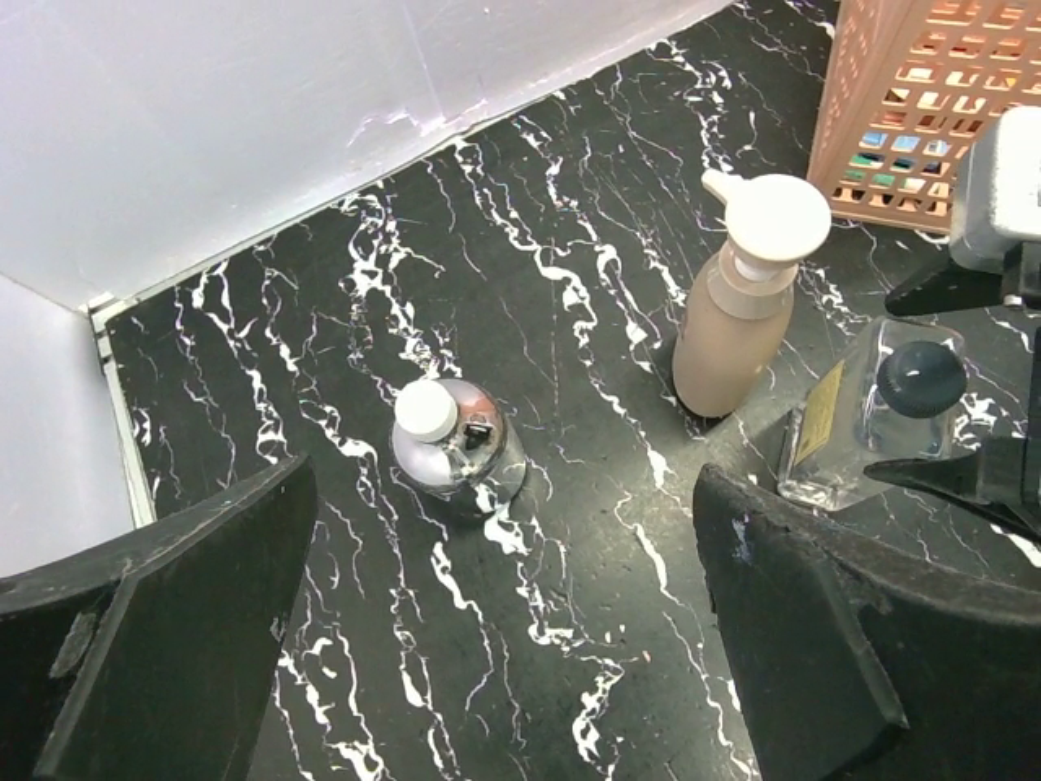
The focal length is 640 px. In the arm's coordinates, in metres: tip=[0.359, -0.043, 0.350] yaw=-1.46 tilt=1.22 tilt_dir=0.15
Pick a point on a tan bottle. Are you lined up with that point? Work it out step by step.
Tan bottle: pixel (778, 215)
Where the gripper would land, going straight down: (564, 575)
Error right in the image: about 0.115 m
Error up in the image: about 0.150 m
Image right, in the arm's axes = (cos(yaw), sin(yaw)) = (cos(-1.46), sin(-1.46)) = (0.111, -0.994)
Image up, in the arm's axes = (-sin(yaw), cos(yaw)) = (0.994, 0.111)
Move = error right * image right + error up * image up = 0.115 * (0.111, -0.994) + 0.150 * (0.994, 0.111) = (0.162, -0.098) m
New position = tip + move = (0.359, -0.043) + (0.162, -0.098) = (0.521, -0.141) m
Length of the move = sqrt(0.162^2 + (-0.098)^2) = 0.189 m
Lined up (within 0.02 m)? 0.189 >= 0.02, so no
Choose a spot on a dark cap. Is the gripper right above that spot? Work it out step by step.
Dark cap: pixel (923, 381)
Where the gripper would land, going straight down: (564, 575)
Error right in the image: about 0.176 m
Error up in the image: about 0.073 m
Image right, in the arm's axes = (cos(yaw), sin(yaw)) = (cos(-1.46), sin(-1.46)) = (0.111, -0.994)
Image up, in the arm's axes = (-sin(yaw), cos(yaw)) = (0.994, 0.111)
Move = error right * image right + error up * image up = 0.176 * (0.111, -0.994) + 0.073 * (0.994, 0.111) = (0.092, -0.167) m
New position = tip + move = (0.359, -0.043) + (0.092, -0.167) = (0.451, -0.210) m
Length of the move = sqrt(0.092^2 + (-0.167)^2) = 0.191 m
Lined up (within 0.02 m)? 0.191 >= 0.02, so no
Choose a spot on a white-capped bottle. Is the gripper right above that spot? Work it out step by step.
White-capped bottle: pixel (452, 440)
Where the gripper would land, going straight down: (564, 575)
Error right in the image: about -0.056 m
Error up in the image: about 0.067 m
Image right, in the arm's axes = (cos(yaw), sin(yaw)) = (cos(-1.46), sin(-1.46)) = (0.111, -0.994)
Image up, in the arm's axes = (-sin(yaw), cos(yaw)) = (0.994, 0.111)
Move = error right * image right + error up * image up = -0.056 * (0.111, -0.994) + 0.067 * (0.994, 0.111) = (0.060, 0.063) m
New position = tip + move = (0.359, -0.043) + (0.060, 0.063) = (0.419, 0.020) m
Length of the move = sqrt(0.060^2 + 0.063^2) = 0.087 m
Lined up (within 0.02 m)? 0.087 >= 0.02, so no
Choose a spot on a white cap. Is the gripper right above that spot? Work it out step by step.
White cap: pixel (425, 407)
Where the gripper would land, going straight down: (564, 575)
Error right in the image: about -0.065 m
Error up in the image: about 0.077 m
Image right, in the arm's axes = (cos(yaw), sin(yaw)) = (cos(-1.46), sin(-1.46)) = (0.111, -0.994)
Image up, in the arm's axes = (-sin(yaw), cos(yaw)) = (0.994, 0.111)
Move = error right * image right + error up * image up = -0.065 * (0.111, -0.994) + 0.077 * (0.994, 0.111) = (0.069, 0.073) m
New position = tip + move = (0.359, -0.043) + (0.069, 0.073) = (0.428, 0.030) m
Length of the move = sqrt(0.069^2 + 0.073^2) = 0.100 m
Lined up (within 0.02 m)? 0.100 >= 0.02, so no
